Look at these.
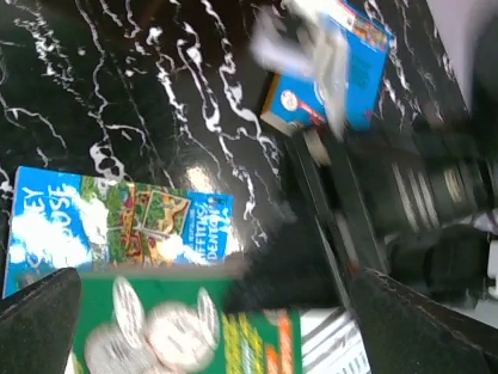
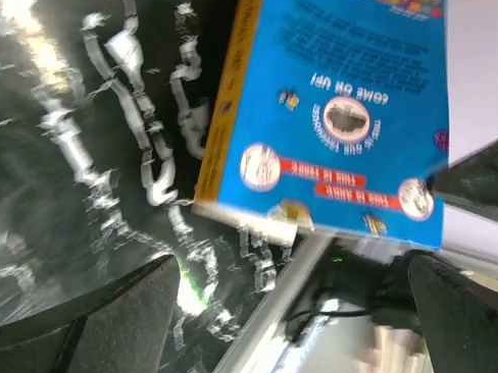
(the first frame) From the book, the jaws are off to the right as seen in the photo.
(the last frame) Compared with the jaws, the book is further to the right in the image.
